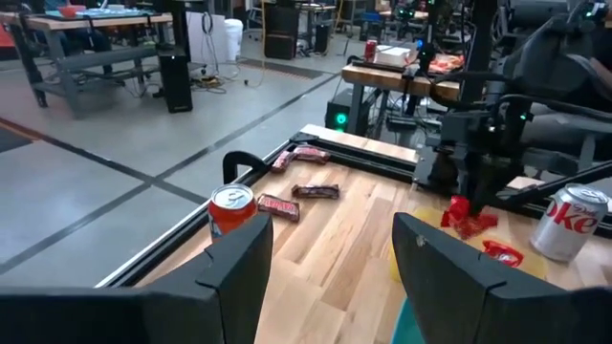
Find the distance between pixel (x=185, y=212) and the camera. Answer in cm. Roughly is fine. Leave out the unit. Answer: 190
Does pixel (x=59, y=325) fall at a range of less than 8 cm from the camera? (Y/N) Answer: Y
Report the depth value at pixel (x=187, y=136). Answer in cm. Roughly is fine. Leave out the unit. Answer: 284
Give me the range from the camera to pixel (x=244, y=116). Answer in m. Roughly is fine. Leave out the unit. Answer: 3.35
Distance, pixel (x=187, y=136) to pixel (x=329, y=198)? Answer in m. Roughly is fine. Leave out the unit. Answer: 2.52
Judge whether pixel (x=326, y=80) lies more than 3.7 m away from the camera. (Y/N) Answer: Y
